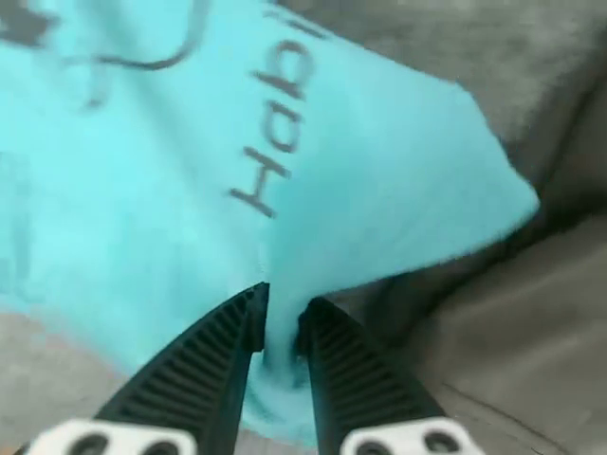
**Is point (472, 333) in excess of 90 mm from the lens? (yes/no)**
yes

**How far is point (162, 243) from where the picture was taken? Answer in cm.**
16.3 cm

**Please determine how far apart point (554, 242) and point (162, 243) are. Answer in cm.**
14.2 cm

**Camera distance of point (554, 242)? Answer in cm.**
15.0 cm

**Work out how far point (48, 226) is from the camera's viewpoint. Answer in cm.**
16.3 cm

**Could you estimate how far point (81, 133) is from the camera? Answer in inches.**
6.0 in

